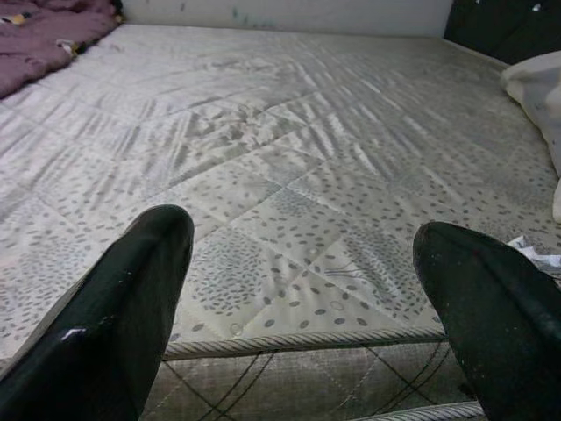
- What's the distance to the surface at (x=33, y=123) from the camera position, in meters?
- 0.539 m.
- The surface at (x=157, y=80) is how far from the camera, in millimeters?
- 748 mm.
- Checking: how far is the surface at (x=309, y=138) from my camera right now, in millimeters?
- 554 mm.
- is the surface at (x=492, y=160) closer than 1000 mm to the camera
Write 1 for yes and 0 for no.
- 1
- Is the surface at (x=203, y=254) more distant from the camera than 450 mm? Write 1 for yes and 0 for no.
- 0
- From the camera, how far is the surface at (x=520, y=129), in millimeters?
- 670 mm.
